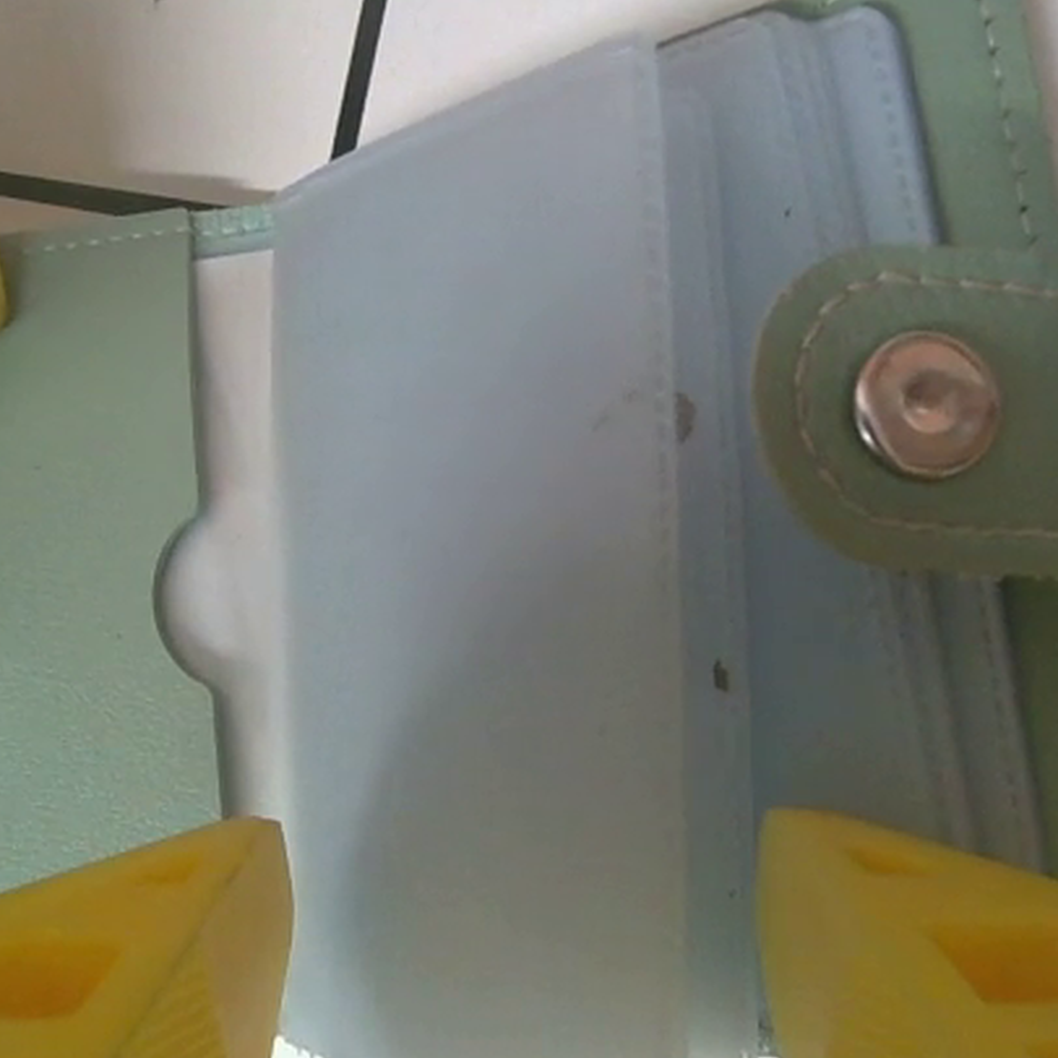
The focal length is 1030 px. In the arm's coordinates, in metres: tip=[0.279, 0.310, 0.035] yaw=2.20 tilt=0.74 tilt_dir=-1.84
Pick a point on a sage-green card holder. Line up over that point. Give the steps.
Sage-green card holder: pixel (613, 587)
Where the gripper would land: (532, 862)
Gap right in the picture ~ 0.010 m
Gap up in the picture ~ 0.025 m
Picture right, in the arm's axes = (cos(yaw), sin(yaw)) = (cos(2.20), sin(2.20)) = (-0.589, 0.808)
Picture up, in the arm's axes = (-sin(yaw), cos(yaw)) = (-0.808, -0.589)
Move = gap right * picture right + gap up * picture up = 0.010 * (-0.589, 0.808) + 0.025 * (-0.808, -0.589) = (-0.026, -0.007) m
New position = tip + move = (0.279, 0.310) + (-0.026, -0.007) = (0.253, 0.303) m
Length of the move = sqrt((-0.026)**2 + (-0.007)**2) = 0.027 m
Lined up to begin with (within 0.02 m)? 0.027 >= 0.02, so no
